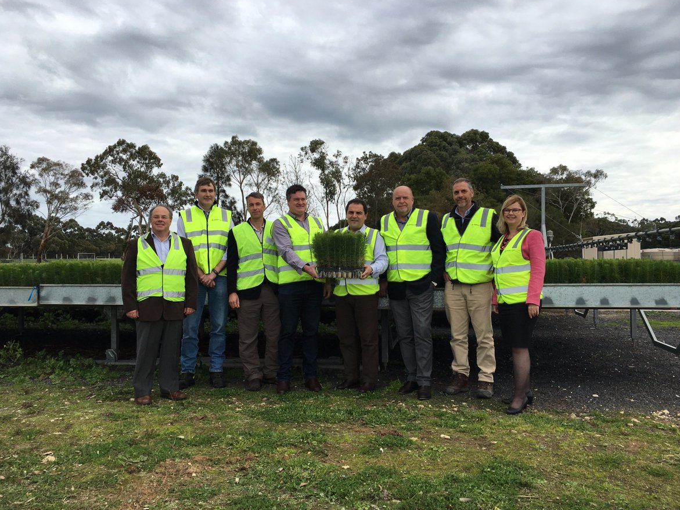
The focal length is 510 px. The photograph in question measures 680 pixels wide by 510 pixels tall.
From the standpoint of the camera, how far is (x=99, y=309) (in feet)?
31.2

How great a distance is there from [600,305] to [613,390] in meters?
0.92

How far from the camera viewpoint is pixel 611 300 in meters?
5.08

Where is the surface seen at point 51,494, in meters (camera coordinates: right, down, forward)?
(-1.57, 1.31, 2.78)

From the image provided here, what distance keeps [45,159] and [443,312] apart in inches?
1761

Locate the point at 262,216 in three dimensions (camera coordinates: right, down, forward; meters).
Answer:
(-0.77, -0.38, 5.09)

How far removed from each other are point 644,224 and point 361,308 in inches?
2183

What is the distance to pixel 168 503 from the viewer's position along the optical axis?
2.67 metres

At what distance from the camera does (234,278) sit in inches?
197

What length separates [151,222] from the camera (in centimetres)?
466

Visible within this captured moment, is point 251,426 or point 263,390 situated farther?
point 263,390

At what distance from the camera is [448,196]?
3329 centimetres

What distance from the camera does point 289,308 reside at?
16.0ft

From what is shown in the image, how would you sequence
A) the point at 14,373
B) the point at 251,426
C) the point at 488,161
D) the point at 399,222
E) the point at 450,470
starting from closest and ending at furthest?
the point at 450,470 < the point at 251,426 < the point at 399,222 < the point at 14,373 < the point at 488,161

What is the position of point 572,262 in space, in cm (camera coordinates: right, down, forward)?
(283, 9, 621)

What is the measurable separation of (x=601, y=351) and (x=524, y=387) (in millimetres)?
3756

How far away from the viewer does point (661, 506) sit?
8.63 feet

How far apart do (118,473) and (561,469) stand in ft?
8.78

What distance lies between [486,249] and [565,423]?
1.57m

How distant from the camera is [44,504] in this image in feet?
8.74

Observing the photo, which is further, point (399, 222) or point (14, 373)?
point (14, 373)

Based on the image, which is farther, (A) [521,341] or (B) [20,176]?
(B) [20,176]

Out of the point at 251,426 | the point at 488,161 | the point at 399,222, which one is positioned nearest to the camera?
the point at 251,426
